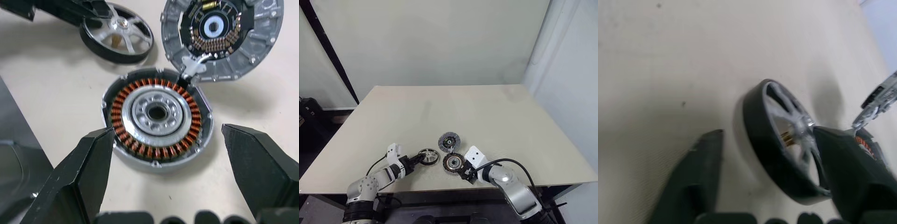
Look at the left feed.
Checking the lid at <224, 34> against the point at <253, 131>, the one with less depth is the point at <253, 131>.
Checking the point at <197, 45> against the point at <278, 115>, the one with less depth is the point at <197, 45>.
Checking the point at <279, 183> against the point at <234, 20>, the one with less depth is the point at <279, 183>.
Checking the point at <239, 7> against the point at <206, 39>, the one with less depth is the point at <239, 7>.
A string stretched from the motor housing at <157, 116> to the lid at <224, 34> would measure 86 mm.
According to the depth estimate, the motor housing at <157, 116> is 157 mm from the camera.
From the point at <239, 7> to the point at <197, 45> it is 40 mm.
